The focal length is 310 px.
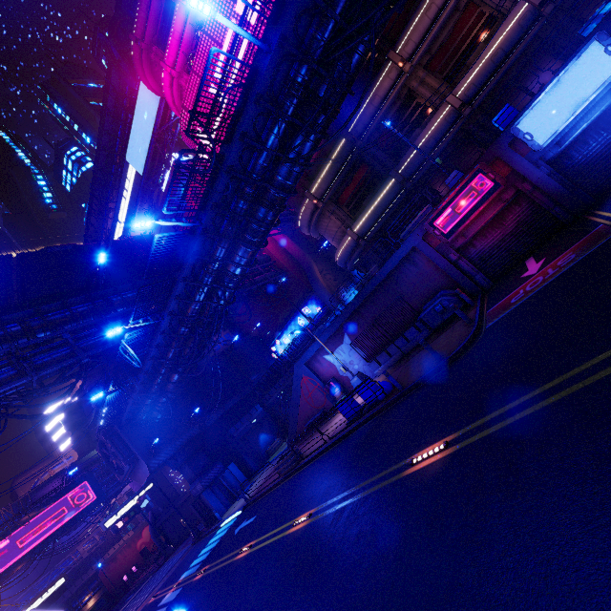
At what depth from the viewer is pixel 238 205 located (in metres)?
15.1

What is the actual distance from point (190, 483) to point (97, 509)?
21541mm

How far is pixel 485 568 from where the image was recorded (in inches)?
160

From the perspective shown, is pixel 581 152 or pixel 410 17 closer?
pixel 581 152

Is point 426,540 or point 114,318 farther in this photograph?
point 114,318

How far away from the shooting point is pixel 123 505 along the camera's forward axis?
28.5 metres

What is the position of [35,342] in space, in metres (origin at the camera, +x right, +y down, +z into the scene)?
(-16.21, 2.21, 18.36)

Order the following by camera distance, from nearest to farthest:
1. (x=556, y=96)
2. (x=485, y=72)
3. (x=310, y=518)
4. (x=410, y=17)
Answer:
(x=310, y=518), (x=556, y=96), (x=485, y=72), (x=410, y=17)

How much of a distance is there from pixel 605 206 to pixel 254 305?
36.6 metres

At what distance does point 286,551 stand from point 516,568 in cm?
841

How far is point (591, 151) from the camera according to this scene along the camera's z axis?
510 inches

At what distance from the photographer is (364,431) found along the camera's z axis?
44.8ft

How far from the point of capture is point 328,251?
41.1m

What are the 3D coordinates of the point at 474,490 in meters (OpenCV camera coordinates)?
(2.97, 3.24, 5.35)

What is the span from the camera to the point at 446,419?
326 inches

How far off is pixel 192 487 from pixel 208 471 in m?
2.30

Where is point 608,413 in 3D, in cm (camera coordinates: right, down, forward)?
(438, 157, 442)

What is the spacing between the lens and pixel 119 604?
42031 mm

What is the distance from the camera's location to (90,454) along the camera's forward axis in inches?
1503

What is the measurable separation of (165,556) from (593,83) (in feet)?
193

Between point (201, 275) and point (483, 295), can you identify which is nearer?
point (483, 295)

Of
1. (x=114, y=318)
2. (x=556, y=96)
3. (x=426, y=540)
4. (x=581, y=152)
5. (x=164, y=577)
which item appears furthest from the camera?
(x=164, y=577)

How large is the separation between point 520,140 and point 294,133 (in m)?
10.0
